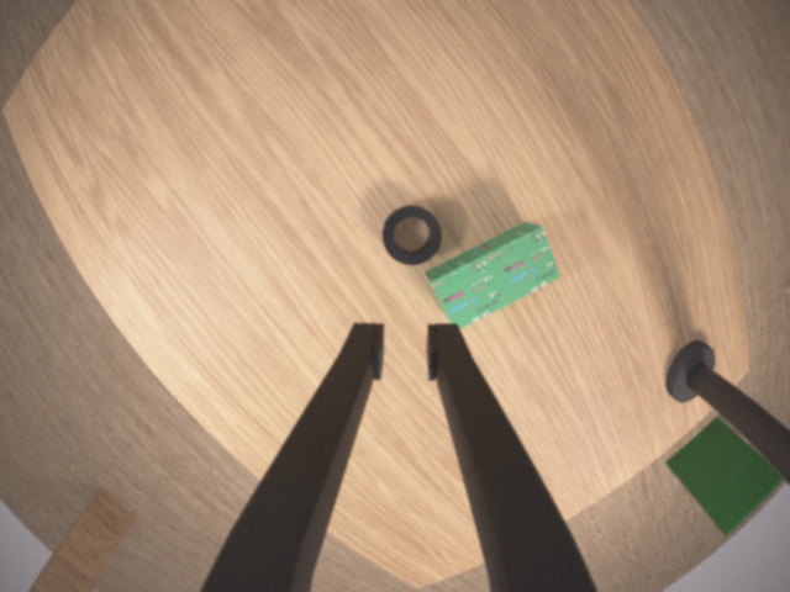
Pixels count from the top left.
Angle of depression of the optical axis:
73°
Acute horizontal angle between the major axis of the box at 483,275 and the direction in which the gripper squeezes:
27°
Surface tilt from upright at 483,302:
90°
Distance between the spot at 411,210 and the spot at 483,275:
8 centimetres
